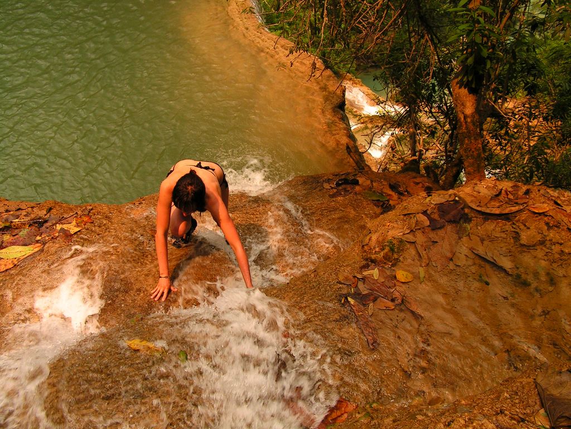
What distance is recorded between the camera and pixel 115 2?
316 inches

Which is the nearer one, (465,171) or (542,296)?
(542,296)

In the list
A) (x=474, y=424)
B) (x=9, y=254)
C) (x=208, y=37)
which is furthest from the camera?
(x=208, y=37)

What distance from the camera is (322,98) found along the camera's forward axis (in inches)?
250

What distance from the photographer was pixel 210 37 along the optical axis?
293 inches

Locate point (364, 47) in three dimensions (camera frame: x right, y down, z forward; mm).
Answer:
(1169, -2457, 5816)

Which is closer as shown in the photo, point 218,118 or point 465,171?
point 465,171

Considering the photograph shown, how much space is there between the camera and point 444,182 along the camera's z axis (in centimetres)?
468

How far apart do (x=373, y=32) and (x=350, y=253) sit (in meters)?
2.75

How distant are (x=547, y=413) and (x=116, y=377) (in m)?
2.31

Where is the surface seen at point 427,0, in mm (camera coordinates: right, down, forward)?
(1641, -2464, 4555)

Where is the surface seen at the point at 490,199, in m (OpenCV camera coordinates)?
(1.55, -0.11, 2.97)

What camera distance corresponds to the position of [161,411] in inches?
85.4

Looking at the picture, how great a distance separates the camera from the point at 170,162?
18.9 feet

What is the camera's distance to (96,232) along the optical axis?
3779mm

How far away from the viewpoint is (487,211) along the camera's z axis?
9.49 ft

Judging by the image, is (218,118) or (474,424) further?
(218,118)

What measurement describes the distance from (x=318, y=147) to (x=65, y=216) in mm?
3413

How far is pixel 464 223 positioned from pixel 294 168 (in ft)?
9.88

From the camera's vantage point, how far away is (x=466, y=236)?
9.39ft

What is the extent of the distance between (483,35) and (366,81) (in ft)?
24.0

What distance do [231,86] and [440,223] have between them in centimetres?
478

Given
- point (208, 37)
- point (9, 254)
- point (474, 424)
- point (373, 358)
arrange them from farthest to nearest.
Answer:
1. point (208, 37)
2. point (9, 254)
3. point (373, 358)
4. point (474, 424)
